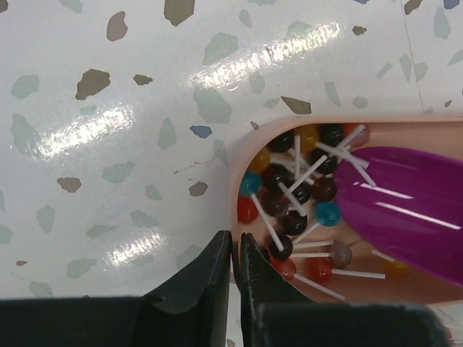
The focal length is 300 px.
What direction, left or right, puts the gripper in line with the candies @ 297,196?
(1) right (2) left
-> 1
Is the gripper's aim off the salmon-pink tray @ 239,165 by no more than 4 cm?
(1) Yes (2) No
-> 1
